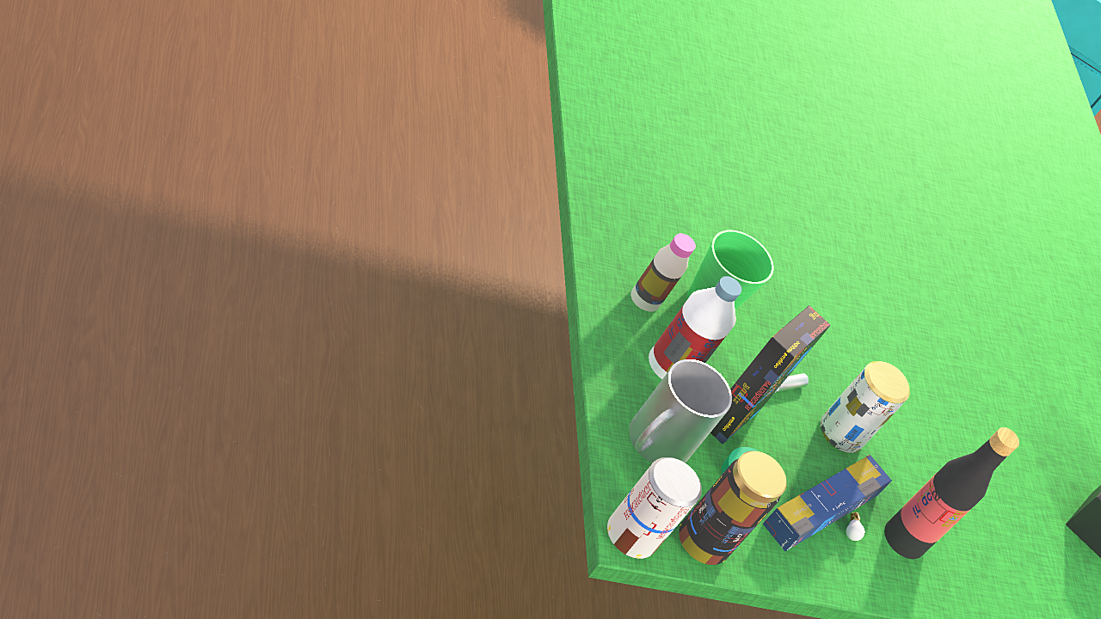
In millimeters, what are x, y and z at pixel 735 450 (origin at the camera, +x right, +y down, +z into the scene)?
(231, 176, 2172)

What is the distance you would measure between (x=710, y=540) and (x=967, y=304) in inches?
29.68

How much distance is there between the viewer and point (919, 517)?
7.076 feet

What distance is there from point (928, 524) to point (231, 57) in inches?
70.62

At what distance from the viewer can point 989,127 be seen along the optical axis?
290.4 cm

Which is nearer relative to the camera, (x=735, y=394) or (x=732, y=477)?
(x=732, y=477)

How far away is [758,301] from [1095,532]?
21.47 inches

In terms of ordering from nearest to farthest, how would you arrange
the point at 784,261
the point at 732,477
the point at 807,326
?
the point at 732,477 → the point at 807,326 → the point at 784,261

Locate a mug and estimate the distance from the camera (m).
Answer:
(675, 420), 2.072 m

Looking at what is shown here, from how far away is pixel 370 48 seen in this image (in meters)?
3.55

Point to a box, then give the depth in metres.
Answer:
[770,370], 2.099 metres

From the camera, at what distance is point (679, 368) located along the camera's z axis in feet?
6.92

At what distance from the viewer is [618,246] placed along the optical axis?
235.1cm

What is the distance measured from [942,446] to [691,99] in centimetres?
65.0

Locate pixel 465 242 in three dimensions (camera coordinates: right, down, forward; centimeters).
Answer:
(-16.1, -12.6, 330.7)

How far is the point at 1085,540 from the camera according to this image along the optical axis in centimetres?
234.9

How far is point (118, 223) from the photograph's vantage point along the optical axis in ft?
9.84

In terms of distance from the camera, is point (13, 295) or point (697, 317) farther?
point (13, 295)

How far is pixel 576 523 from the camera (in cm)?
299.0
